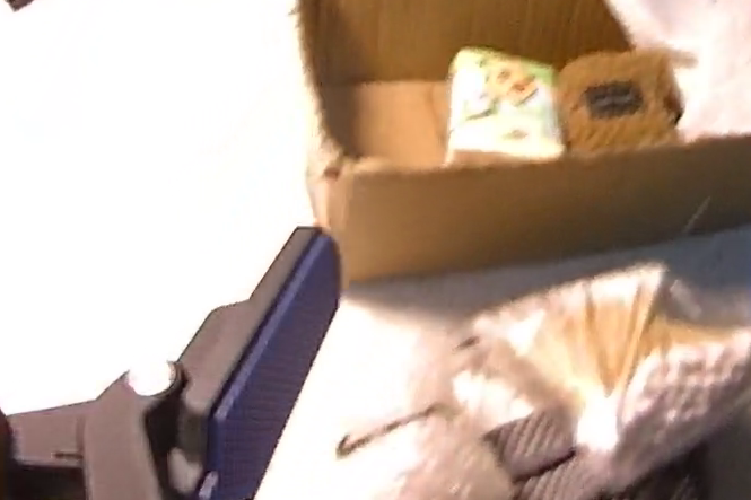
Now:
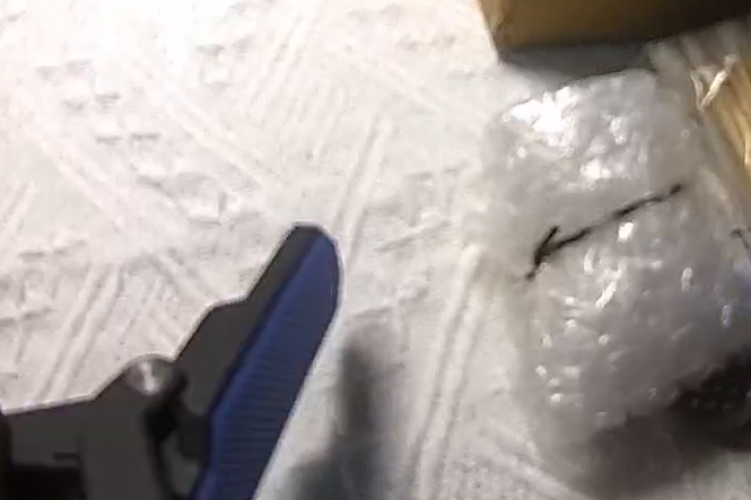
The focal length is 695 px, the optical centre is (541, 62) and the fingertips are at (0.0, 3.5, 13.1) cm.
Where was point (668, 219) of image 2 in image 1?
[449, 421]
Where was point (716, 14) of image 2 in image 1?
[514, 259]
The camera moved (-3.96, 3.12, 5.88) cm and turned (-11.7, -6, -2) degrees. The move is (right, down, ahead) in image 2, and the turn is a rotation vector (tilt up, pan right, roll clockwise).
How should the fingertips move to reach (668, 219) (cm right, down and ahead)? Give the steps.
In image 1: (449, 421)
Lens distortion: too large to triangulate
Estimated depth ~ 12.2 cm
Right of the camera = (x - centre x) * depth / focal length = (668 - 541) * 12.2 / 695 = 2.2 cm
Down from the camera = (y - centre y) * depth / focal length = (219 - 62) * 12.2 / 695 = 2.8 cm
Offset = (right, down, depth) - fingertips = (2.2, 2.8, 12.2) - (0.0, 3.5, 13.1) = (2.2, -0.7, -0.9) cm
Would closing now pinch that exact spot? maybe
